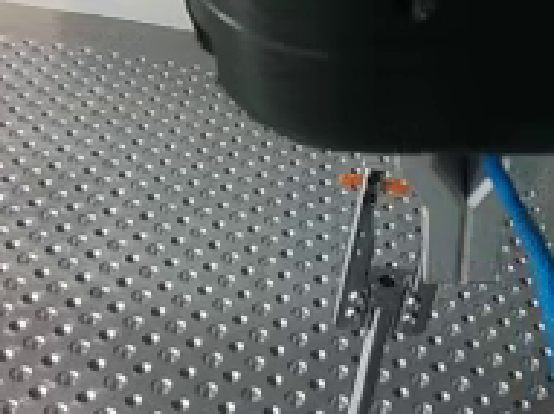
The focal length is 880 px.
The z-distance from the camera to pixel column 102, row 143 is 573 mm.
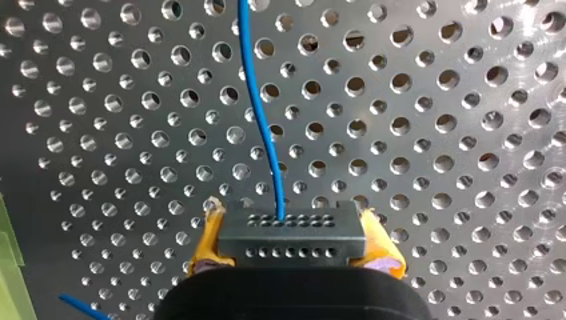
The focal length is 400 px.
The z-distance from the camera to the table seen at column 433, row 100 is 183 mm.
